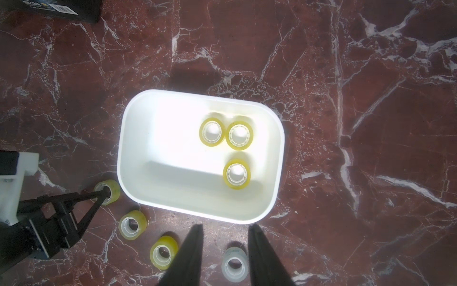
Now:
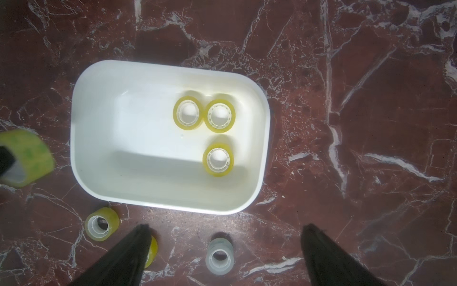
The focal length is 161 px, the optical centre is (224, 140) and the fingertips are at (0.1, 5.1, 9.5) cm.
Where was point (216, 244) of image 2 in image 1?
[232, 252]
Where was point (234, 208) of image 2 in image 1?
[249, 219]
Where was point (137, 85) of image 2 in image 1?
[172, 108]
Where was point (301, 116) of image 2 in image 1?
[314, 138]
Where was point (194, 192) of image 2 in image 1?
[214, 202]
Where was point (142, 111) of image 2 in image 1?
[173, 129]
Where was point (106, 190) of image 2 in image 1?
[142, 194]
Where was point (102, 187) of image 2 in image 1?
[138, 192]
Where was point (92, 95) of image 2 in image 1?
[137, 116]
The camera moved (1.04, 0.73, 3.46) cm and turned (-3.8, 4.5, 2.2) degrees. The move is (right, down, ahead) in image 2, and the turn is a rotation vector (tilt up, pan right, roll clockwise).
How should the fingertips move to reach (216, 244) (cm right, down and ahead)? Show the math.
In image 1: (232, 252)
Lens distortion: small
Without the rotation = (232, 252) rotated by (3.8, -4.5, -2.2) degrees = (223, 237)
Disparity in x = 223 - 216 = 7 px, too small to triangulate
Estimated depth ≈ 26.5 cm
Right of the camera ≈ -1.3 cm
Down from the camera ≈ 15.9 cm
Offset = (right, down, depth) - fingertips = (-1.3, 15.9, 26.5) - (0.1, 5.1, 9.5) = (-1.4, 10.8, 17.0) cm
Would the fingertips close on that exact spot? no
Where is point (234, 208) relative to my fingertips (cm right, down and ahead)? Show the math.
In image 1: (249, 219)
Lens distortion: small
Without the rotation = (249, 219) rotated by (3.8, -4.5, -2.2) degrees = (238, 205)
Disparity in x = 238 - 234 = 4 px, too small to triangulate
Estimated depth ≈ 20.4 cm
Right of the camera ≈ 1.2 cm
Down from the camera ≈ 8.0 cm
Offset = (right, down, depth) - fingertips = (1.2, 8.0, 20.4) - (0.1, 5.1, 9.5) = (1.1, 2.9, 10.9) cm
Would the fingertips close on that exact spot? no
